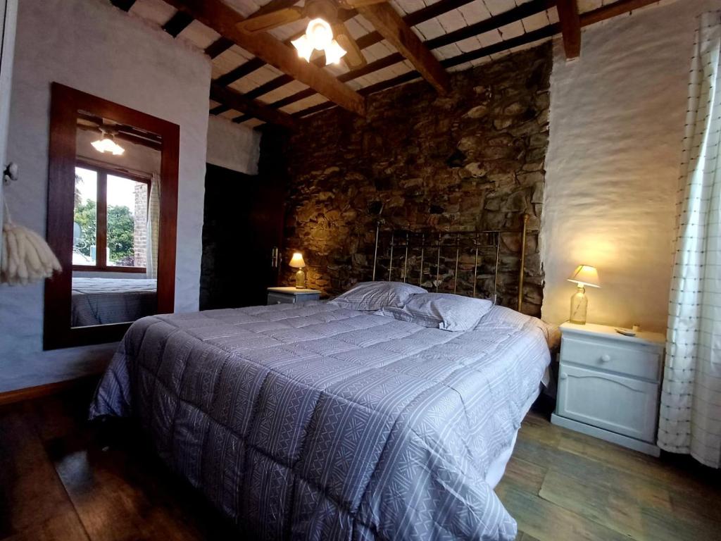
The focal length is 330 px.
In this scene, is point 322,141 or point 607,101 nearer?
point 607,101

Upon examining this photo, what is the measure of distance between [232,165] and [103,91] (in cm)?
200

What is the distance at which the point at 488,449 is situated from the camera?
1099mm

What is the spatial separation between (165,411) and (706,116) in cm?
304

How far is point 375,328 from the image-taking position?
77.6 inches

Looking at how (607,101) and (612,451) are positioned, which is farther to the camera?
(607,101)

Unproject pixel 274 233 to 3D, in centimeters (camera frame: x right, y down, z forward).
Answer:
(-118, -50, 444)

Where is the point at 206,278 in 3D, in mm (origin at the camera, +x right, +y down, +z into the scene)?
(-2437, 128, 5152)

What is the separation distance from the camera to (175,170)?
289cm

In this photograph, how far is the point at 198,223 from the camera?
10.2 ft

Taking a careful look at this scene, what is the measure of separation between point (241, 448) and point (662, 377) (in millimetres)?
2251

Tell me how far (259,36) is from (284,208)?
83.1 inches

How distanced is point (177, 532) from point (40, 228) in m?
2.22

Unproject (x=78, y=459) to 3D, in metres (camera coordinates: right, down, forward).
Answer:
(-1.36, 0.91, 1.57)

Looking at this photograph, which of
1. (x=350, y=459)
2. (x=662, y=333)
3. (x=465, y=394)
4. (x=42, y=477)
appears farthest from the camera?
(x=662, y=333)

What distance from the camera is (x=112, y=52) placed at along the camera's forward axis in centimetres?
250

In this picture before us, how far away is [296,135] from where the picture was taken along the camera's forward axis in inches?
169

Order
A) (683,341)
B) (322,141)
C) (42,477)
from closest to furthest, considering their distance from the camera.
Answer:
(42,477) → (683,341) → (322,141)

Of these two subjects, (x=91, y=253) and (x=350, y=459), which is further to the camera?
(x=91, y=253)

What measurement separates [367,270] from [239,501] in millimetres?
2596

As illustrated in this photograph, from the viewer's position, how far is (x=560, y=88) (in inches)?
99.7

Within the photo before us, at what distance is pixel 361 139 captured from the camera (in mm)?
3660

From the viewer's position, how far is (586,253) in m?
2.41
